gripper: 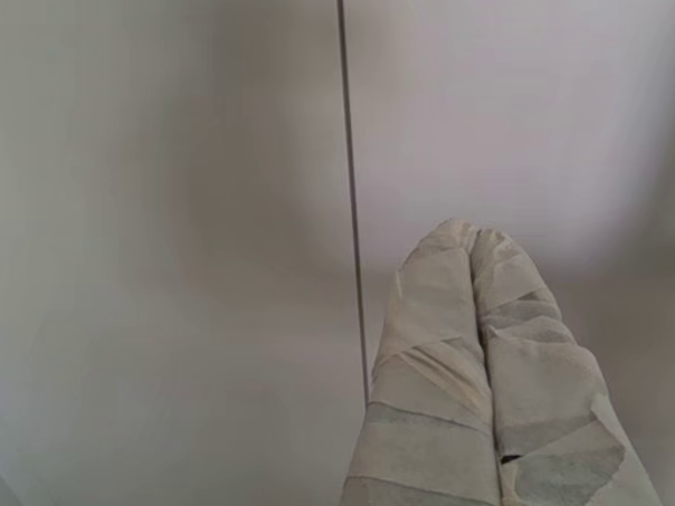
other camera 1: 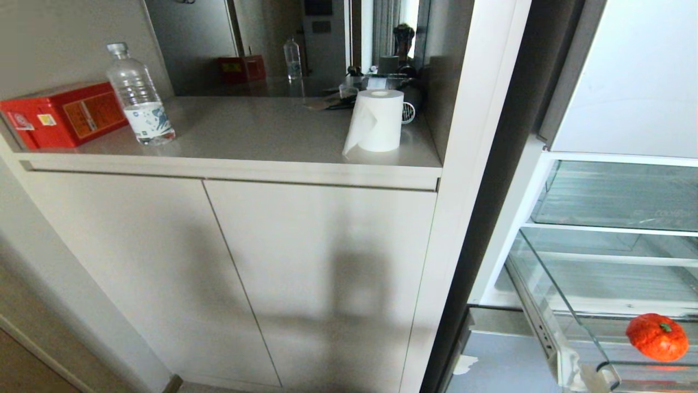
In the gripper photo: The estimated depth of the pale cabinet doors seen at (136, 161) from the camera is 59 centimeters.
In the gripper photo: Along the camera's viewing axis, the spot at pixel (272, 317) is 68 centimeters out.
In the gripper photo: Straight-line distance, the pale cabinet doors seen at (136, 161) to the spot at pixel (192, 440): 37 centimeters.
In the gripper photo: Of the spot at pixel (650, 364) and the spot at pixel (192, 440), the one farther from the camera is the spot at pixel (192, 440).
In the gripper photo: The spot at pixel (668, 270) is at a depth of 60 centimeters.
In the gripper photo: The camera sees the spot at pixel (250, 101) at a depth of 54 centimeters.
